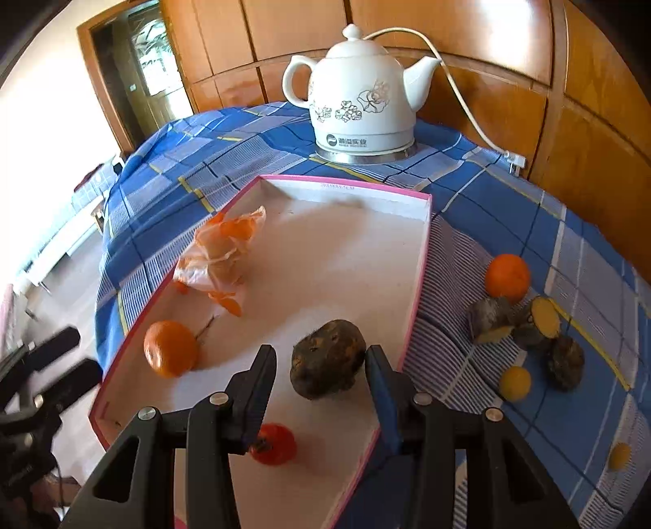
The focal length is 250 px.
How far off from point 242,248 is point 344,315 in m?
0.087

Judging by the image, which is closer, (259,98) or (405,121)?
(405,121)

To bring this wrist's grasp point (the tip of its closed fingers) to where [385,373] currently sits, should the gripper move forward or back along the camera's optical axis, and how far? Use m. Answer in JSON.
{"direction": "back", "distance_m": 0.035}

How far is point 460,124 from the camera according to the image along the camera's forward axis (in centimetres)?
31.1

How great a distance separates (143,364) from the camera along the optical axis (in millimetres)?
162

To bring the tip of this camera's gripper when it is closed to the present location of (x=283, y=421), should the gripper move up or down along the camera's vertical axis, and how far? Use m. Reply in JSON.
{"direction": "down", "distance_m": 0.047}

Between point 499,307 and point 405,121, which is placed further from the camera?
point 405,121

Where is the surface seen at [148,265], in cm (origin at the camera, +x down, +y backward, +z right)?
(-2.3, -24.5, -20.3)

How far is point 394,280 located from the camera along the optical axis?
0.182 metres

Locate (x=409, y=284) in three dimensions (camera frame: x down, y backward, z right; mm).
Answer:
(0, -177, 66)

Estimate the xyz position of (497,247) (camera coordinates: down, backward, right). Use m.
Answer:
(-0.035, -0.192, 0.168)

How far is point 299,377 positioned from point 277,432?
0.108 ft

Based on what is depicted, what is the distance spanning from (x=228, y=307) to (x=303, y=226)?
106 mm

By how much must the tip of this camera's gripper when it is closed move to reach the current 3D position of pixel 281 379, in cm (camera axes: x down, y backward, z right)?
(2.4, -2.1, -2.6)

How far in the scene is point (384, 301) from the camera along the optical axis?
0.568 ft

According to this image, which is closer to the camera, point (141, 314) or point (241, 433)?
point (241, 433)

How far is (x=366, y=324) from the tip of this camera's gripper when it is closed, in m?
0.048

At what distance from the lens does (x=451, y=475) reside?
43mm

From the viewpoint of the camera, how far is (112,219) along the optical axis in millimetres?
364

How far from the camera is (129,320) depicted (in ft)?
0.653

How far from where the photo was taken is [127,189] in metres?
0.444

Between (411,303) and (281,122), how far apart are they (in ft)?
1.686

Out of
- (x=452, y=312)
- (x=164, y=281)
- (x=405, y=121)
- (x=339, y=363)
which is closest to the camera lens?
(x=339, y=363)

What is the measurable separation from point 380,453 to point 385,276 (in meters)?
0.125

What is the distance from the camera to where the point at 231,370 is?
15.8 centimetres

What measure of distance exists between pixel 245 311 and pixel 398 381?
0.429 ft

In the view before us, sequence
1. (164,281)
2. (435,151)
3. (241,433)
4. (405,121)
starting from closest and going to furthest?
(241,433) → (164,281) → (405,121) → (435,151)
